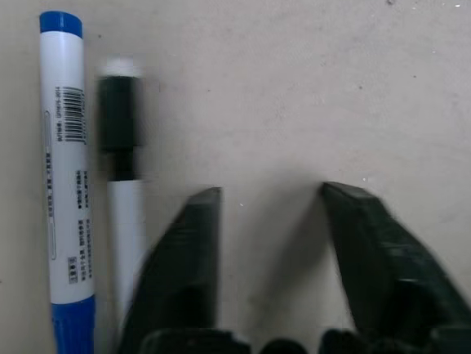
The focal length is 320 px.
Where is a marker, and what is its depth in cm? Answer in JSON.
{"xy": [66, 173], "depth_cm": 10.0}
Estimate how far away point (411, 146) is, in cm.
11.1
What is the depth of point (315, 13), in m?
0.112
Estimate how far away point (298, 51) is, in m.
0.112
